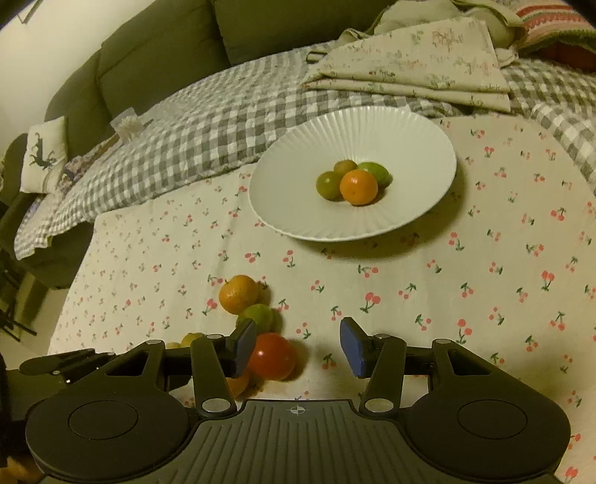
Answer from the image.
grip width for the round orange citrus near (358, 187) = 3.6 centimeters
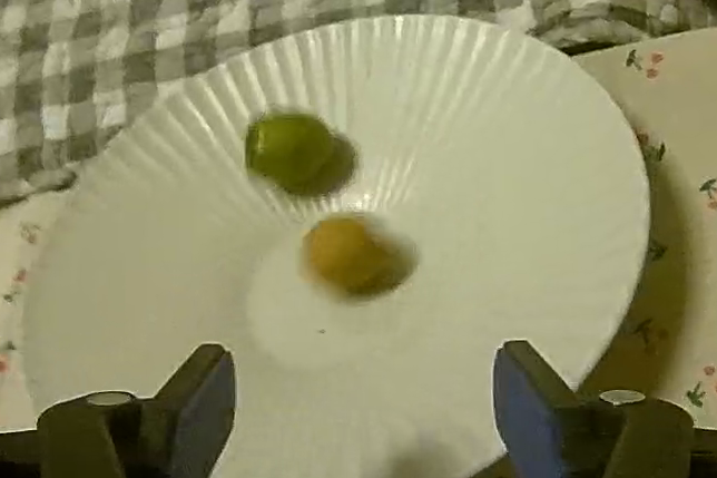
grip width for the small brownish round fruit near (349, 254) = 3.3 centimeters
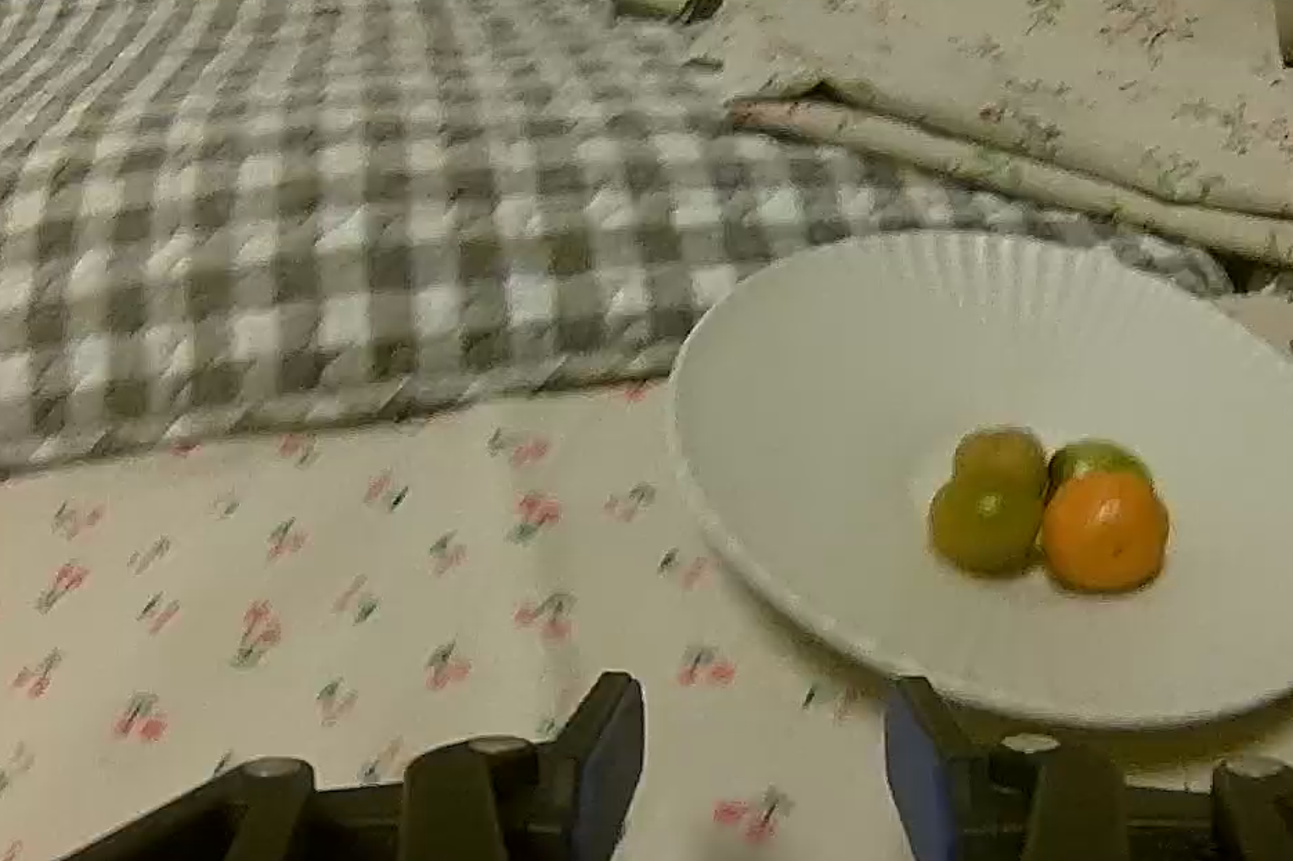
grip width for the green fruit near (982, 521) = 3.0 centimeters
